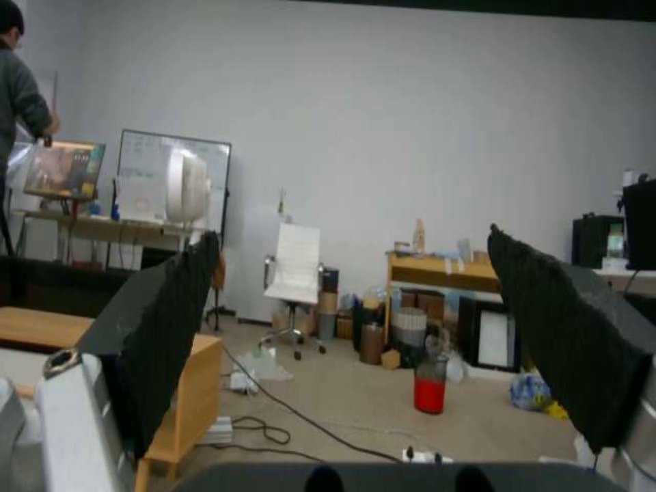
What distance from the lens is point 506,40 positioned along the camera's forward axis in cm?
400.9

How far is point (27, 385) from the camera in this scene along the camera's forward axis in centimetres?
107.7

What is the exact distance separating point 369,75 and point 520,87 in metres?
1.81

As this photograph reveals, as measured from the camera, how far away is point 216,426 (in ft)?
4.90

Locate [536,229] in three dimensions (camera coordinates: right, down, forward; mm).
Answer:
(2450, -151, 3920)

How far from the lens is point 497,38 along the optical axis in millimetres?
4016

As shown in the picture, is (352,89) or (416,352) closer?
(416,352)

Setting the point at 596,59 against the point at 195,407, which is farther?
the point at 596,59

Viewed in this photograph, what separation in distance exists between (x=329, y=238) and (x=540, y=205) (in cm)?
251.5

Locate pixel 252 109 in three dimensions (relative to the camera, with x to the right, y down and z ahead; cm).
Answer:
(-96.7, -130.0, 419.4)

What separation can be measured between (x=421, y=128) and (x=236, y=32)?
2523 millimetres

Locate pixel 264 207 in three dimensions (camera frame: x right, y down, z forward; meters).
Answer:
(-0.799, -0.365, 4.100)

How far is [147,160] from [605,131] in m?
5.50

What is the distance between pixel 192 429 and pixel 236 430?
51.2 centimetres

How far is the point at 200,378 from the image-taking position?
116.2 cm

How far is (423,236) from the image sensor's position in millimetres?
3119

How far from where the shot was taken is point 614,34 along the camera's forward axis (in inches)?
154.96

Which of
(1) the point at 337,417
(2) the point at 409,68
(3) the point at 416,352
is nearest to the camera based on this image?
(1) the point at 337,417

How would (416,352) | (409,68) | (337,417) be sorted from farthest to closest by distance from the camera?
(409,68)
(416,352)
(337,417)

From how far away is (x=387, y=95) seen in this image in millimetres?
4079

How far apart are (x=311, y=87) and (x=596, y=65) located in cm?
340.9

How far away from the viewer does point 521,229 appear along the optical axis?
3.92m

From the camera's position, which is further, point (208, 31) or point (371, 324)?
point (208, 31)
